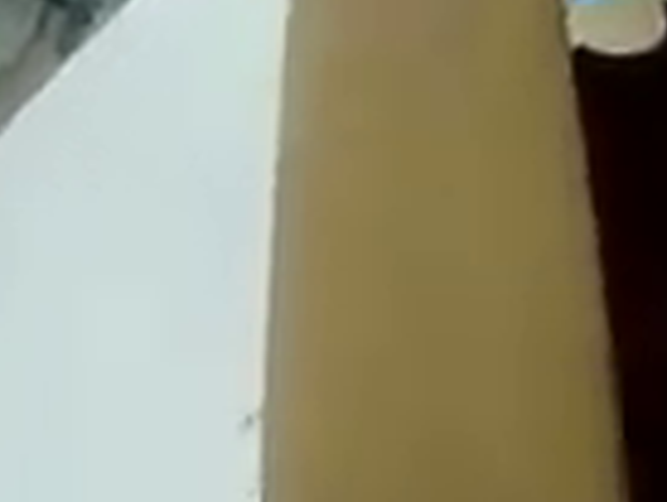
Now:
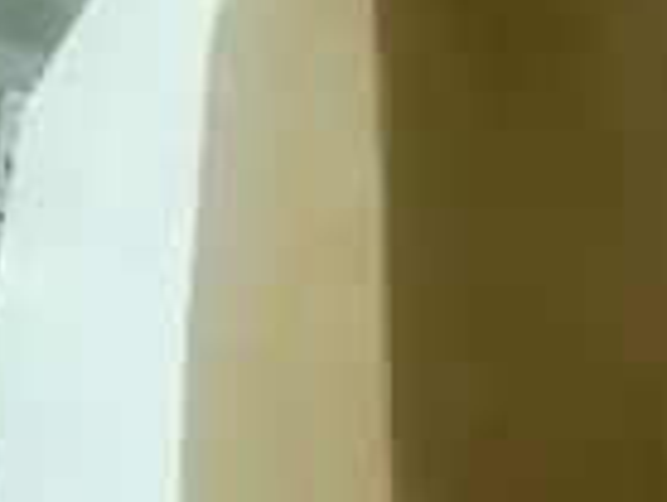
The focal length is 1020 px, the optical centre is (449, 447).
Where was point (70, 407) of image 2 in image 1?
[47, 470]
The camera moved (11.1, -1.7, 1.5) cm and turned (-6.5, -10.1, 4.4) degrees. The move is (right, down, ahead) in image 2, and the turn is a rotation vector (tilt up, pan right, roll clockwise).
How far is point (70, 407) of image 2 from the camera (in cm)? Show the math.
In image 1: (47, 470)
Lens distortion: too large to triangulate
Estimated depth ~ 68.4 cm
